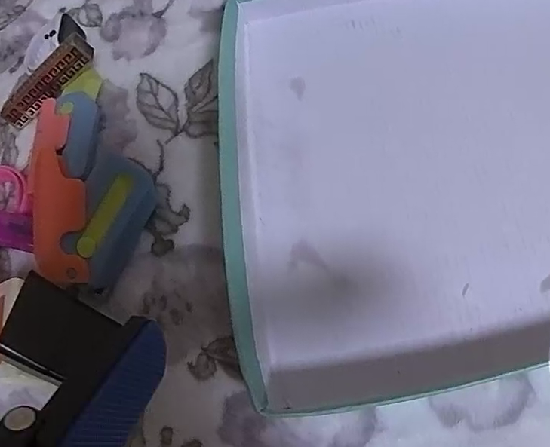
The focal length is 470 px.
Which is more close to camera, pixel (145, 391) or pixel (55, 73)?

pixel (145, 391)

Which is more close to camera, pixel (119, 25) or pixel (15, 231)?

pixel (15, 231)

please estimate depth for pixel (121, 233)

22.4 centimetres

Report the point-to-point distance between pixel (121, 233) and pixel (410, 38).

19.1 centimetres

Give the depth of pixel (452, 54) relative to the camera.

23.4 centimetres

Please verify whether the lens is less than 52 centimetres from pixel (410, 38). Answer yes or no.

yes

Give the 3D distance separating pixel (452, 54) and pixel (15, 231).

26.5 centimetres

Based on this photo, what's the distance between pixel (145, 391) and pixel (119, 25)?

28.8 centimetres

